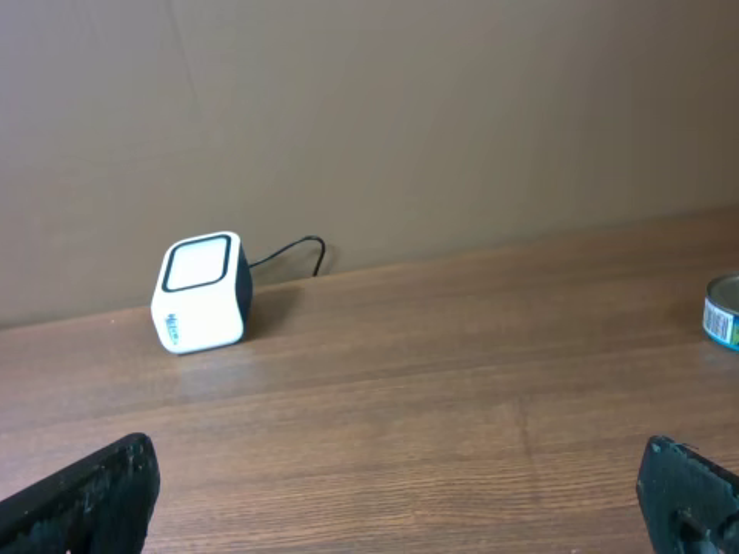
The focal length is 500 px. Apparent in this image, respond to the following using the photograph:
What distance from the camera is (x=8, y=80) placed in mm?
581

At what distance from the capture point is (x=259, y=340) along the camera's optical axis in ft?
1.736

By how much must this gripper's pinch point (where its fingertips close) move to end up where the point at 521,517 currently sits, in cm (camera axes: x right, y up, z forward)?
(8.1, -10.3, 18.5)

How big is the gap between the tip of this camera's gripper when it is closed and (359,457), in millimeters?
271

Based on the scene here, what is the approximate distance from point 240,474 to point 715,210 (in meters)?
0.600

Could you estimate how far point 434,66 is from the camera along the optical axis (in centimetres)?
54.3

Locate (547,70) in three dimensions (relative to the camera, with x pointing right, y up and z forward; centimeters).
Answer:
(19.6, 22.8, 53.7)

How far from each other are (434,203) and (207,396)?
33.7 cm

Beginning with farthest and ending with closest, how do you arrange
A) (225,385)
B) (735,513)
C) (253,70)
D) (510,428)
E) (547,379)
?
1. (253,70)
2. (225,385)
3. (547,379)
4. (510,428)
5. (735,513)

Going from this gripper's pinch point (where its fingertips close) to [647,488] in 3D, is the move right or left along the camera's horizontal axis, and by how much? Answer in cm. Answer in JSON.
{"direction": "right", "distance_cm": 4.6}

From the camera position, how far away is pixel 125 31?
55.1 cm

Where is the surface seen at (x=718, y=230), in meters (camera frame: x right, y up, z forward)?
(0.392, 0.053, 0.534)

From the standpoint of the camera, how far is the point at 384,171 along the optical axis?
598 mm

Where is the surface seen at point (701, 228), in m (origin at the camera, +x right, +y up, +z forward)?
(0.380, 0.056, 0.547)

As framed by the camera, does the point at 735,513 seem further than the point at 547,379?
No

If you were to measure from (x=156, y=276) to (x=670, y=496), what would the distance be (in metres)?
0.685

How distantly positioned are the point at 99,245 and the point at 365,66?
1.348ft

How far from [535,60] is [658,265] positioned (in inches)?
10.07

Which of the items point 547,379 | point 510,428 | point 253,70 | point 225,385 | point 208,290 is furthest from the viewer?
point 253,70

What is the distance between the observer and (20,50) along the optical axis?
566 millimetres

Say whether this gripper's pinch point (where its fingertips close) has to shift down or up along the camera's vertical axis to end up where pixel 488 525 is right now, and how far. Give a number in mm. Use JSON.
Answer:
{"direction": "down", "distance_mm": 107}

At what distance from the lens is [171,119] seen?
58.9 centimetres

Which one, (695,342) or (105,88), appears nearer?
(695,342)

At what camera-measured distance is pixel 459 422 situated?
35.8 centimetres

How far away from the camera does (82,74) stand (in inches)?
22.58

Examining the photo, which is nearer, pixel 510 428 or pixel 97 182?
pixel 510 428

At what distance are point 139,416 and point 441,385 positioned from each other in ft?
0.883
